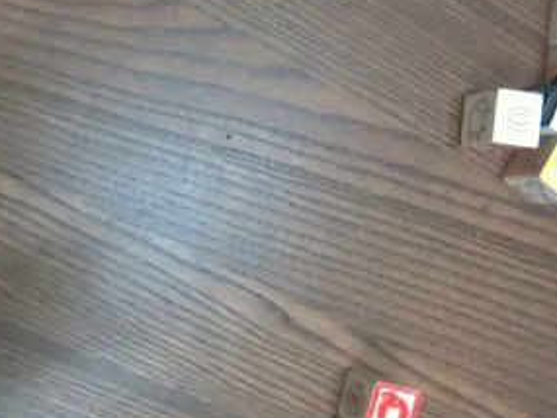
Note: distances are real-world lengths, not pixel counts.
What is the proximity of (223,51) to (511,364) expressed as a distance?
0.264 m

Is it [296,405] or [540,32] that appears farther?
[540,32]

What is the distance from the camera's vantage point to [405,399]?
1.183 ft

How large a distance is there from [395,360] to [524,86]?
0.612 ft

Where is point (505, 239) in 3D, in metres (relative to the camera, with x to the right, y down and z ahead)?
(0.137, 0.019, 0.421)

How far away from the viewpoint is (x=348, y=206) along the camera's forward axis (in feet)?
1.245

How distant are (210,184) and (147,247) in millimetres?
48

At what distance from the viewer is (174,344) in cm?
34.1

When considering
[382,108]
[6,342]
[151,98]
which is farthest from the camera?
[382,108]

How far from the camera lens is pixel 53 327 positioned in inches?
12.42

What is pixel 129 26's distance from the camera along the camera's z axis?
0.329m

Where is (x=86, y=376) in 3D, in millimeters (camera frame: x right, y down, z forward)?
(-101, 89, 323)

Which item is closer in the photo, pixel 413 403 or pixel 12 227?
pixel 12 227

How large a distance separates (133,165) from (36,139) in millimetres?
52

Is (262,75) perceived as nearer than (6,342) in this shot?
No

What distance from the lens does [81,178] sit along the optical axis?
0.320 meters

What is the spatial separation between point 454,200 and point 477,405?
0.129 metres

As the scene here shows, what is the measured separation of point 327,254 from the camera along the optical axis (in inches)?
14.76

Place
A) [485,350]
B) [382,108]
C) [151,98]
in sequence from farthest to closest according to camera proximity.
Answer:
[485,350]
[382,108]
[151,98]

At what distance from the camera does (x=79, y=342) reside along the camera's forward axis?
0.321m

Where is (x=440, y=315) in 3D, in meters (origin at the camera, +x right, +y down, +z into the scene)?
(0.096, 0.065, 0.404)

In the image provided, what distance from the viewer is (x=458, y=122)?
1.334 feet
